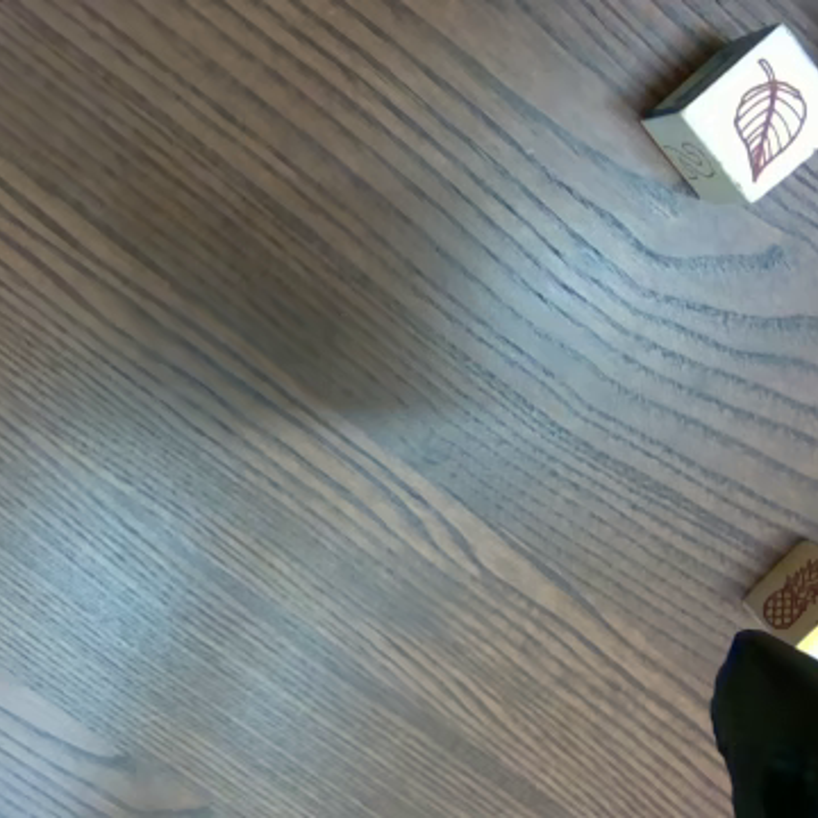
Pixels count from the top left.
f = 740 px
Which way should I jog the tool to line it up with the wooden cube at x=755, y=112, left or right?

Right

Give me the range from the camera to the wooden cube at x=755, y=112.

17.7 cm

